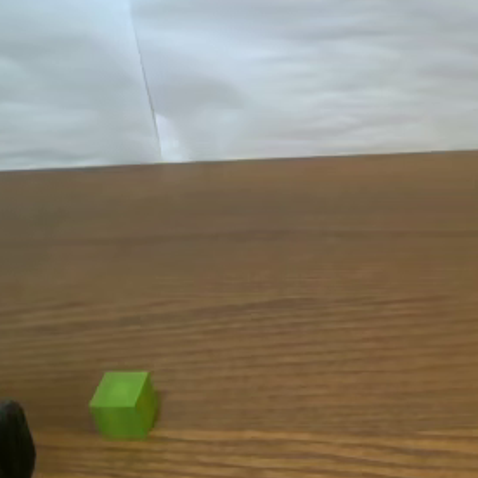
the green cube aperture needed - 1.4 inches
